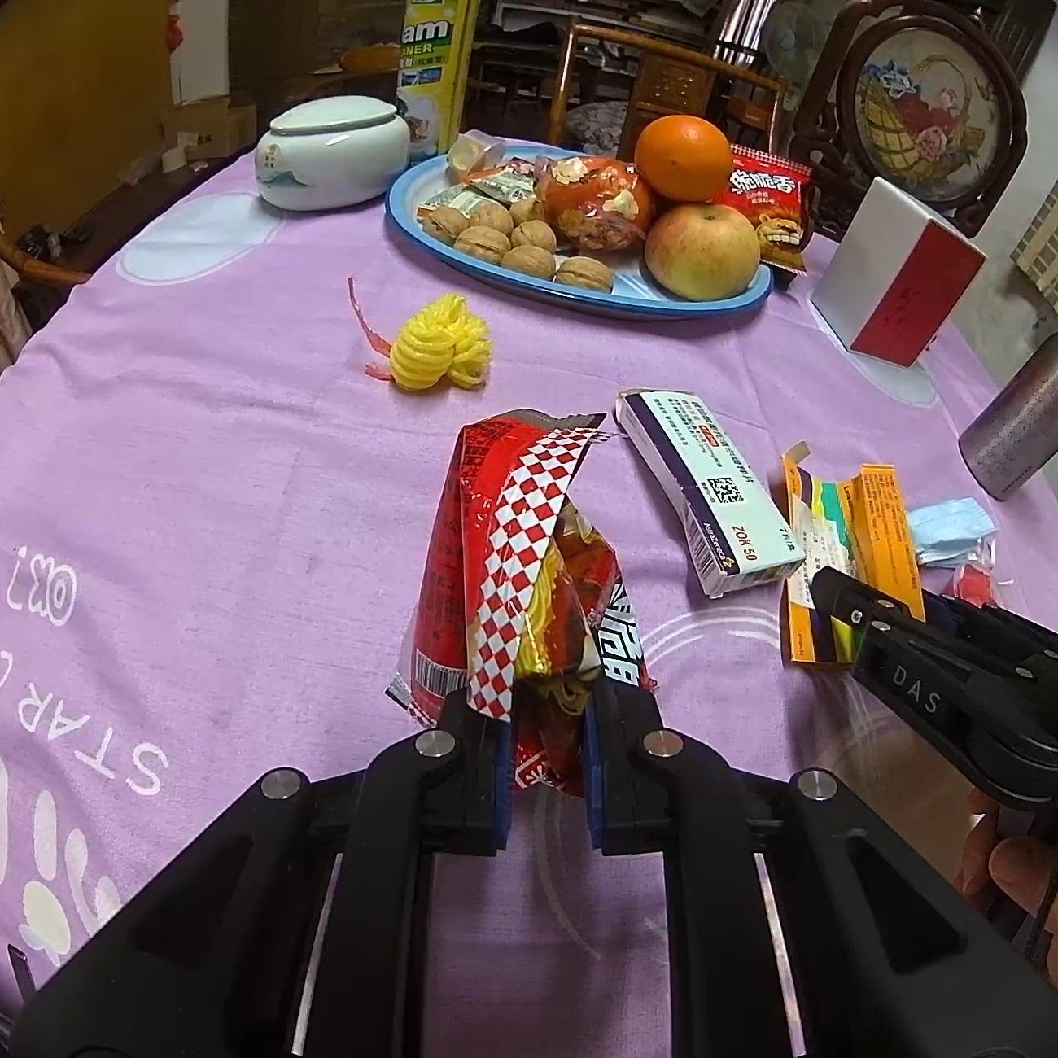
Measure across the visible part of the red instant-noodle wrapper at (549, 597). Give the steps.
Real span ≈ 4.8 cm
Endpoints: (426, 564), (633, 620)
Span in pixels = √((633 - 426)² + (620 - 564)²) = 214 px
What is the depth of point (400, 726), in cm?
15.1
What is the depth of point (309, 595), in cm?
16.9
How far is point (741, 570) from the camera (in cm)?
17.3
